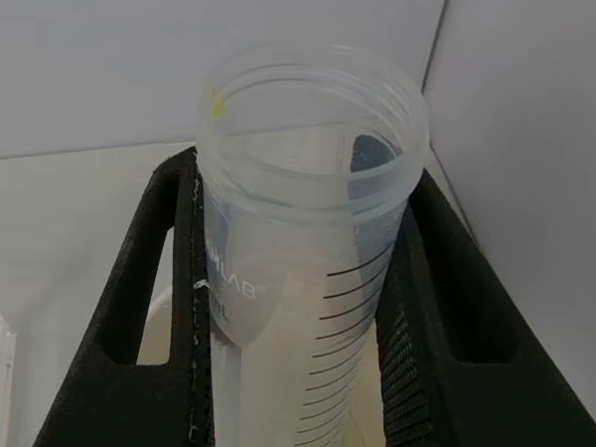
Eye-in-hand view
Depth check: is the empty tube located at (309, 225) in front of the surface at (493, 426) from the camera's point of view? Answer: Nope.
Is the surface at (510, 250) at less than 5 inches from the camera? Answer: Nope.
Less than 2 inches from the camera: is that where the surface at (521, 375) is? Answer: Nope.
Estimate depth: the surface at (264, 331). Answer in inches. Answer: ~4.5 inches.
Which is further into the scene, the surface at (551, 405) or the surface at (251, 350)? Answer: The surface at (251, 350).
Tell me the distance from the viewpoint to the surface at (99, 173). Answer in inches. Answer: ~12.2 inches.
